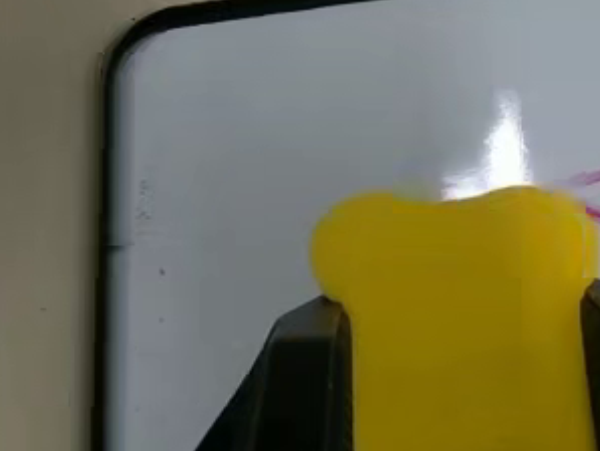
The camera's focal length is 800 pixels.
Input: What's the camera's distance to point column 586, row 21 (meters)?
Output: 0.130 m from the camera.
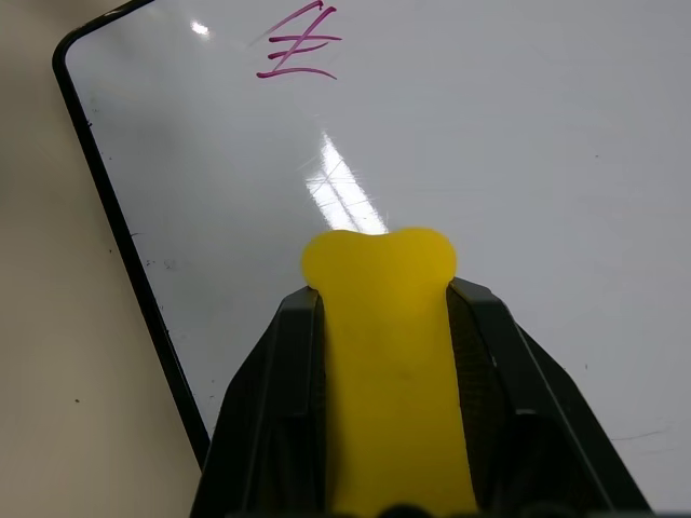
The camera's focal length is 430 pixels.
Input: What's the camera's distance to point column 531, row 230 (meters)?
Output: 0.115 m from the camera.
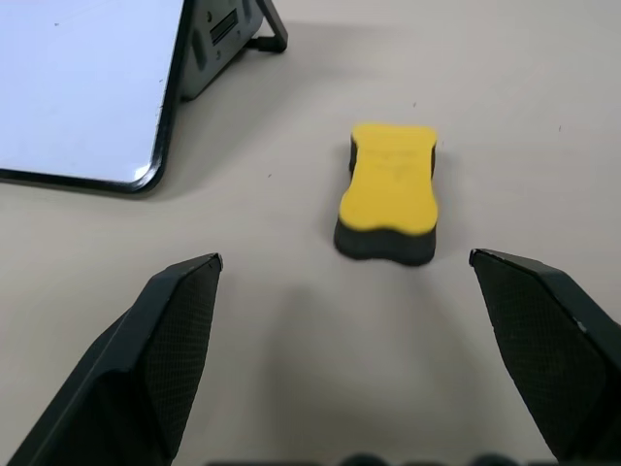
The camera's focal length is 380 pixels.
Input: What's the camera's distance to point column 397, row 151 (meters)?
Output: 0.153 m from the camera.
